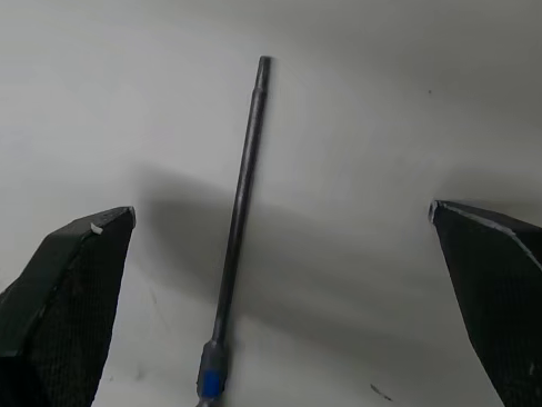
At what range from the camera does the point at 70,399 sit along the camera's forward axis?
2.66 inches

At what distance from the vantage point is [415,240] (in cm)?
10.9

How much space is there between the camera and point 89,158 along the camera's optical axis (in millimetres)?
112

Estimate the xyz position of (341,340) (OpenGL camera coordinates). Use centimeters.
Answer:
(1.7, -3.4, -11.4)

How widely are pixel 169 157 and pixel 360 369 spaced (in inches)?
2.84

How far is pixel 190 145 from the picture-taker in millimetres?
109

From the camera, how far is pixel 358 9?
4.14 inches

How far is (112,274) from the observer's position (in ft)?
0.282

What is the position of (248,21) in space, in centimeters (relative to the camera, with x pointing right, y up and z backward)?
(-0.6, 4.5, -10.6)

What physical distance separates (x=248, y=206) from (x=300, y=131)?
0.073 feet

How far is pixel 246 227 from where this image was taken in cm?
11.0

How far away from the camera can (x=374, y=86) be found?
10.6cm

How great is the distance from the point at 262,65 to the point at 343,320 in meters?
0.066

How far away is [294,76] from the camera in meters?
0.106

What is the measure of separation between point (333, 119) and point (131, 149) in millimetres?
52

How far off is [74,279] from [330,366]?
0.235ft

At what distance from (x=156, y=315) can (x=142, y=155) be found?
42mm

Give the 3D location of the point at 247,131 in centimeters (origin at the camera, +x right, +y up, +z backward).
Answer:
(-0.6, 1.8, -10.7)
